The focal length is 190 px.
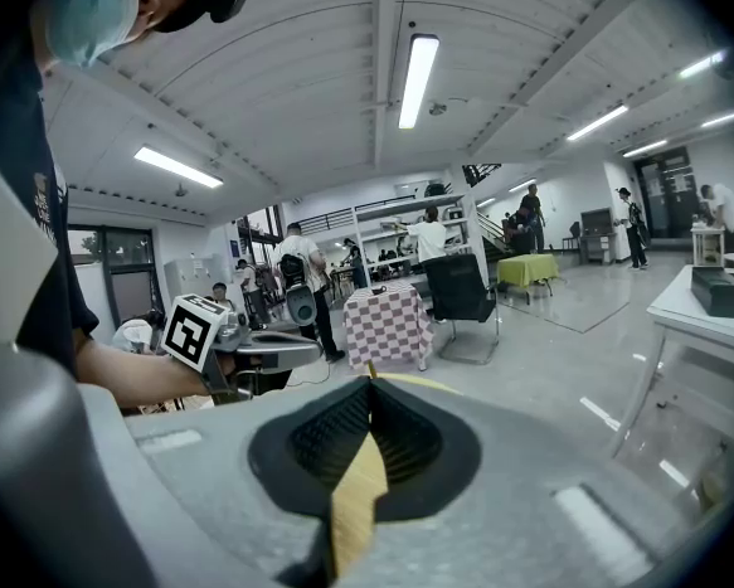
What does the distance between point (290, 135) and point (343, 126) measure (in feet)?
2.406

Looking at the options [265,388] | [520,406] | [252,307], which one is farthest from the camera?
[252,307]

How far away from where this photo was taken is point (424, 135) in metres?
2.539

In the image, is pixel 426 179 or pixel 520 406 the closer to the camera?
pixel 520 406

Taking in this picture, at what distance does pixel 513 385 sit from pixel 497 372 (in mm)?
208

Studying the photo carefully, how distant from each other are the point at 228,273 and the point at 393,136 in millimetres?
4523

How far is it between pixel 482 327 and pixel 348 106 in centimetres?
320.3

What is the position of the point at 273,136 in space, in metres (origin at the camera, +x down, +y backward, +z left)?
(-2.067, -1.915, 1.241)

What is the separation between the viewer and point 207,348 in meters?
0.169

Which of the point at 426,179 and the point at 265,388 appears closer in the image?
the point at 265,388

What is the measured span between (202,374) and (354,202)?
17.259 feet

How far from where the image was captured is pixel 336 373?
6.739 feet

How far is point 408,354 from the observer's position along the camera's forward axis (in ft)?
5.470

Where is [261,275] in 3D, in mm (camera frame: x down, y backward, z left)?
(-459, -4451, 2675)

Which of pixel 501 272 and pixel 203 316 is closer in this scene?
pixel 203 316

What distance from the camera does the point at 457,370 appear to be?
156.6 centimetres

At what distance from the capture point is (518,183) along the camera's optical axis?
416.4cm

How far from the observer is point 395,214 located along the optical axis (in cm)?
329.6

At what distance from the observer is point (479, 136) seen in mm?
2575

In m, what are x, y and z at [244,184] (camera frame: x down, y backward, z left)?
(-1.981, -2.827, 2.243)

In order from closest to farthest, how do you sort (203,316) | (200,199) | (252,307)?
(203,316), (200,199), (252,307)

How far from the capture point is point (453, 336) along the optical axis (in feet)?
6.941

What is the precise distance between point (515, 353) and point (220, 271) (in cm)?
502.1
